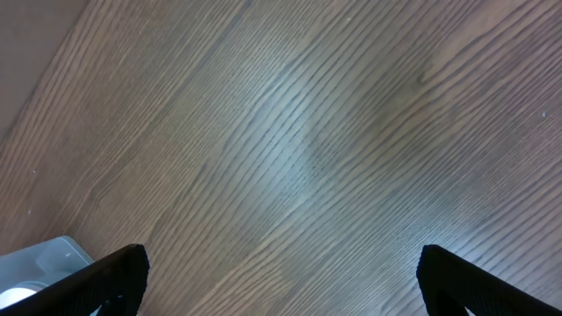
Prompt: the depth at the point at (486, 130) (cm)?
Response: 30.0 cm

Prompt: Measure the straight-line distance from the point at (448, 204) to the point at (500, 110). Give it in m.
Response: 0.114 m

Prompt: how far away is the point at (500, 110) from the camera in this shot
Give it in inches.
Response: 11.6 in

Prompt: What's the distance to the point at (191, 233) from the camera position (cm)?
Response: 38.5 cm

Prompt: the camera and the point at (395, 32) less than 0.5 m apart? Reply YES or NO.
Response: YES

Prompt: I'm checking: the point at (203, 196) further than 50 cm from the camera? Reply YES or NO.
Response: NO

